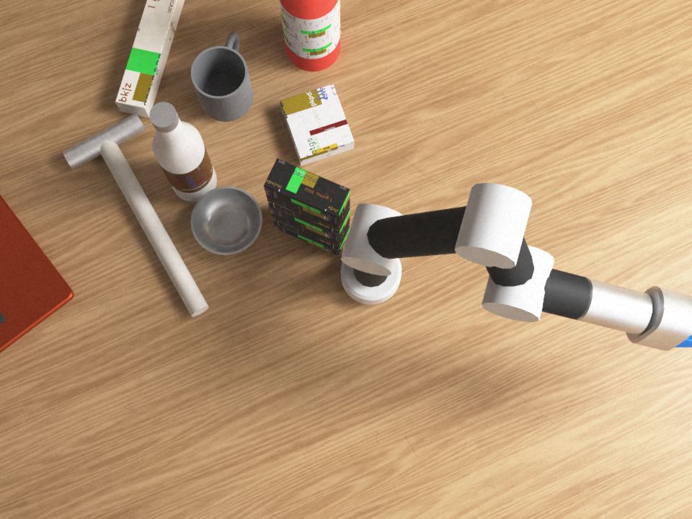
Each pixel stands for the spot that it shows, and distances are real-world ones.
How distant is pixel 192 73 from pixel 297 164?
0.181 m

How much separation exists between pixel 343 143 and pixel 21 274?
451 mm

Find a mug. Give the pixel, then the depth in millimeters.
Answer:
(223,80), 1354 millimeters

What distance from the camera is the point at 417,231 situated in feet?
3.312

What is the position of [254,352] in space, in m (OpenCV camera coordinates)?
(-0.117, 0.119, 1.268)

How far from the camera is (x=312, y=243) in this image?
1.295 m

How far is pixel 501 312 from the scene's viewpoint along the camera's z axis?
100.8 cm

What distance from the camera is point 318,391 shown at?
125.5 cm

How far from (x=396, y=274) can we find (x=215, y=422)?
294 mm

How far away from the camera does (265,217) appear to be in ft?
4.301

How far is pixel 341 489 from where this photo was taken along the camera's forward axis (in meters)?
1.226

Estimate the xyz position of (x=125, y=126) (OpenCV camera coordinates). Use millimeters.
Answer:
(-293, -177, 1314)

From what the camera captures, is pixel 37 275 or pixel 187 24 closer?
pixel 37 275

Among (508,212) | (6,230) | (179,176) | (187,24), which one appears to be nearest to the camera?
(508,212)

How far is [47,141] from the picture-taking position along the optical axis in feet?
4.389

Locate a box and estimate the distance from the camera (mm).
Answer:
(317, 125), 1310 mm

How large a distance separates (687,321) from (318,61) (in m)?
0.599

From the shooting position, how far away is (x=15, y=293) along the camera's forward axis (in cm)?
127.5

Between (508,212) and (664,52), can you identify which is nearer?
(508,212)
